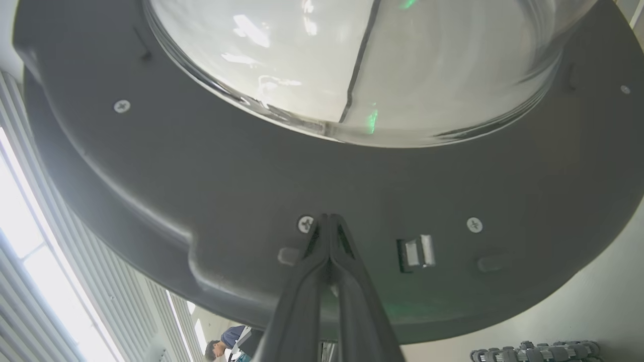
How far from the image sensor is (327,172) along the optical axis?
12.5cm

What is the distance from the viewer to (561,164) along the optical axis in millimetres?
140

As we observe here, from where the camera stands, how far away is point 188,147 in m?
0.117

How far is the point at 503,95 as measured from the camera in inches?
6.12

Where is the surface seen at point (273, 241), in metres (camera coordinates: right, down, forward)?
(-0.020, 0.025, 0.104)

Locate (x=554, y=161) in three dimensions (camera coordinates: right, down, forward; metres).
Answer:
(0.138, -0.011, 0.141)

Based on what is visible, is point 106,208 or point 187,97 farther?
point 187,97

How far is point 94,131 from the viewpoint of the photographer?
0.106 m

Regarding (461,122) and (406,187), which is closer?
(406,187)

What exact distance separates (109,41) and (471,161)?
0.210 m

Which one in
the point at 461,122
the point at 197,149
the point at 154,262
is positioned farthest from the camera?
the point at 461,122

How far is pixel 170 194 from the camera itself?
104 millimetres

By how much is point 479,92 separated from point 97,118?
20.7cm

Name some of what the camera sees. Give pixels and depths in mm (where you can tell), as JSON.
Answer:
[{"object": "latch", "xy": [414, 251], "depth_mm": 111}, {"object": "glass bowl", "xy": [352, 60]}, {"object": "person", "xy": [224, 344]}]

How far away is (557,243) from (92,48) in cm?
25.6

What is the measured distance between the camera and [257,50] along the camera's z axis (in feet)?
0.449

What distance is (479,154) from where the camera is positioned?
0.147 metres

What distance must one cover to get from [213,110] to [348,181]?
8.2 cm
